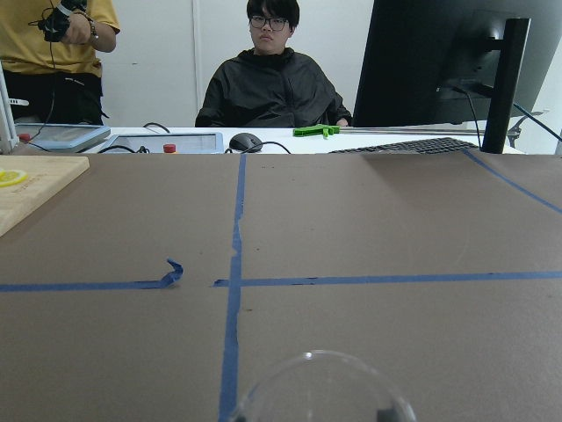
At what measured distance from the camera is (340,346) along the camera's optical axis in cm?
28.1

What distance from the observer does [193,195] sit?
1.730 ft

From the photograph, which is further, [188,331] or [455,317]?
[455,317]

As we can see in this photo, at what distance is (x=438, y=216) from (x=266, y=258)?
0.752ft

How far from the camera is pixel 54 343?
0.28 metres

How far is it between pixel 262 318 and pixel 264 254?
0.10m

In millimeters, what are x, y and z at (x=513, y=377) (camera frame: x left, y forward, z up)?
(-148, 259, -107)

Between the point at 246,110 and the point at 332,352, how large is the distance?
1378 mm

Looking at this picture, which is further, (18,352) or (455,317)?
(455,317)

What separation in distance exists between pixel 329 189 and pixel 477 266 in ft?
0.75

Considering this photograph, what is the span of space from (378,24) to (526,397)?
24.36 inches

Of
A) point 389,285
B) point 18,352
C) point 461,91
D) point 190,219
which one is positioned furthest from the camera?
point 461,91

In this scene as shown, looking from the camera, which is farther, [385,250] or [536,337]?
[385,250]

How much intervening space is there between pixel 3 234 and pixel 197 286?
0.735 ft

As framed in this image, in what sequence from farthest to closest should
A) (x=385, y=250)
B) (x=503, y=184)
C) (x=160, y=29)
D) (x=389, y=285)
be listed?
(x=160, y=29)
(x=503, y=184)
(x=385, y=250)
(x=389, y=285)

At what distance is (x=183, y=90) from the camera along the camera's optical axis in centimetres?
247.1

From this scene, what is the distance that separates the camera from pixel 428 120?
826 mm

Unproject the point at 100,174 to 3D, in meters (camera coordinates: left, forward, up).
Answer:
(0.264, 0.591, 0.051)

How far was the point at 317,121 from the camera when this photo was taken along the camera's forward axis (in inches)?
62.84

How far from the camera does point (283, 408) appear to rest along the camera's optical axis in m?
0.23

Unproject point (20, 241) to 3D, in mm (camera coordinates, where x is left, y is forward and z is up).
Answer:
(260, 404, -32)

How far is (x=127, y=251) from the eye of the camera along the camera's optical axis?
39.2 centimetres

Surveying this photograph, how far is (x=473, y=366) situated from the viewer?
267 mm
